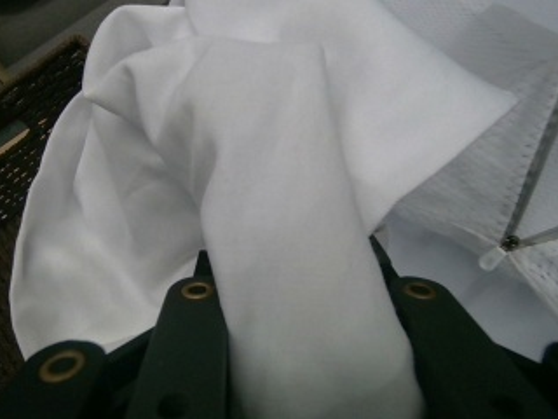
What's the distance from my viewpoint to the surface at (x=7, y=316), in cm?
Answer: 33.1 centimeters or so.
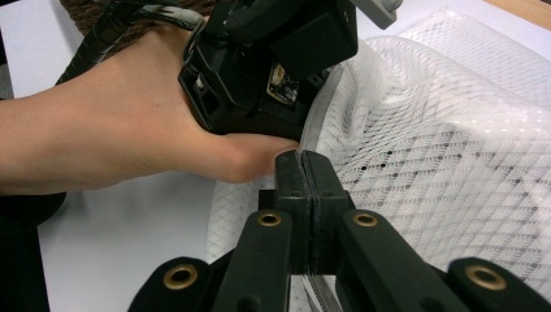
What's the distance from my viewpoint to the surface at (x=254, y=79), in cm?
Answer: 11.4 centimeters or so.
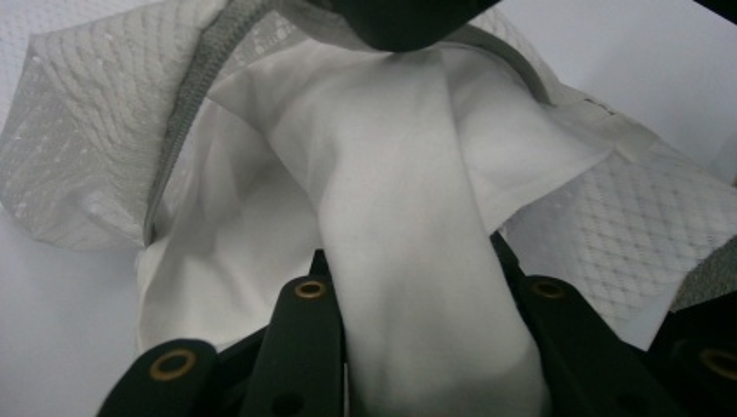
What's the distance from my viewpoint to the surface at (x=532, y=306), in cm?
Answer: 7.1 centimeters or so.
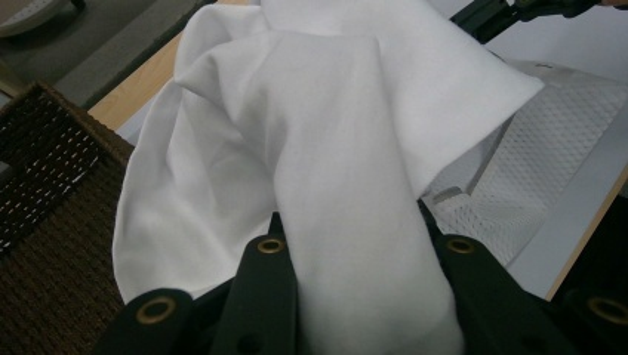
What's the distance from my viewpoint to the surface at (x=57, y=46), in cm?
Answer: 141.7 centimeters or so.
